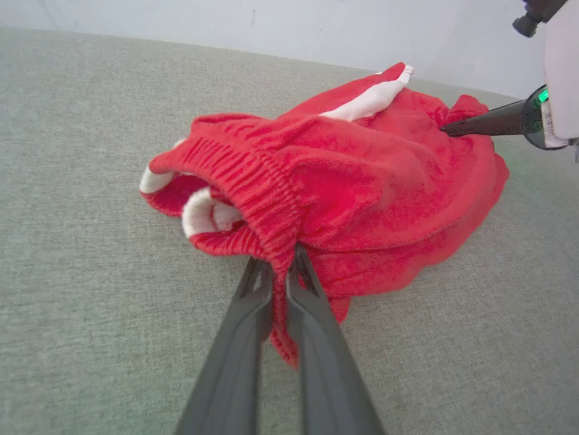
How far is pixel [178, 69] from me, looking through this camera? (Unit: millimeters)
Maybe 239 mm.
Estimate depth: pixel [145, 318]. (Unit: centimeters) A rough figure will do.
Its depth is about 12 cm.
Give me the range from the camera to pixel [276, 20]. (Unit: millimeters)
Roughly 422 mm from the viewpoint.
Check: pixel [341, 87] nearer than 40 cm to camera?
Yes.
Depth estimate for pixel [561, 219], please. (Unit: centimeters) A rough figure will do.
22 cm from the camera.
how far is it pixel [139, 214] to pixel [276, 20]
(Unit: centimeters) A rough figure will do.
40 cm
